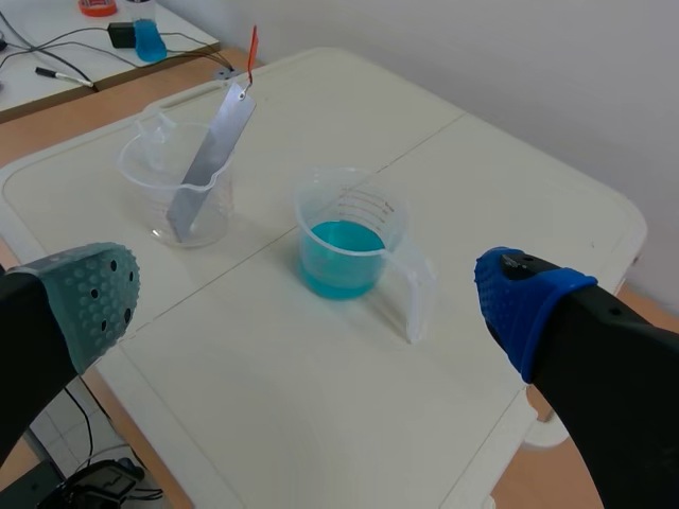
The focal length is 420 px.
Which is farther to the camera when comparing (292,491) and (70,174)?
(70,174)

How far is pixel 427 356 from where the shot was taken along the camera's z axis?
0.352 m

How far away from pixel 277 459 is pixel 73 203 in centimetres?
32.6

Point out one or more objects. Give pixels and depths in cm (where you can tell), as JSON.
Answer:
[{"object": "blue beaker", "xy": [345, 249]}, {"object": "small blue bottle", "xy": [149, 41], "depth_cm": 96.3}]

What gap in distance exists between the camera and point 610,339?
0.073 metres

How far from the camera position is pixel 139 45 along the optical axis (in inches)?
38.03

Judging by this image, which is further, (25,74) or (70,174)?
(25,74)

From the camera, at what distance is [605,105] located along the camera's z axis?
1.922 feet

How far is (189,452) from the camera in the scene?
0.935 feet

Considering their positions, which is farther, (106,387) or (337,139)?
(337,139)

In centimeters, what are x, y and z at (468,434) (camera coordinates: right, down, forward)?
(9.4, 13.9, 31.5)

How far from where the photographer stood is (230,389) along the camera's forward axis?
1.037ft

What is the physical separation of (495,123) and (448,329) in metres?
0.481

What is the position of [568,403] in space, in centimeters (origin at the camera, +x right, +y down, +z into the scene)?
(4.6, 3.1, 8.4)

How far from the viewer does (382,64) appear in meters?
0.806

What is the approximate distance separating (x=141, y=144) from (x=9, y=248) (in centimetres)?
16.1

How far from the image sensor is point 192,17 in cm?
112.7

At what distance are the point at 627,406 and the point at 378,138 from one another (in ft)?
1.639
